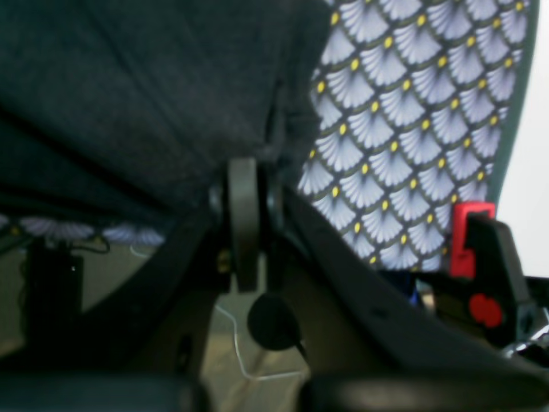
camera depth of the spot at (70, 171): 14.5 cm
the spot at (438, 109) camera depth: 21.6 cm
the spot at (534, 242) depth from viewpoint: 26.4 cm
